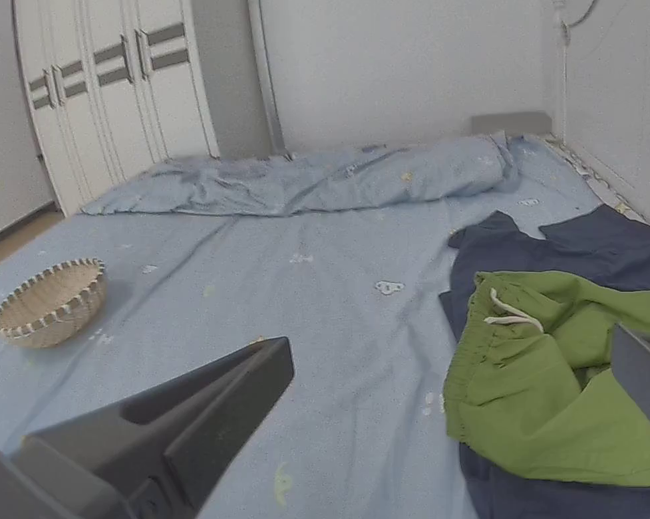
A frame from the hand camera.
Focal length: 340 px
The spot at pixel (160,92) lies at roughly 156.1 cm from the camera.
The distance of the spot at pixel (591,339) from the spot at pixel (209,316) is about 61.3 cm.
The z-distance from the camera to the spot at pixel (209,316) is 66.5 cm.
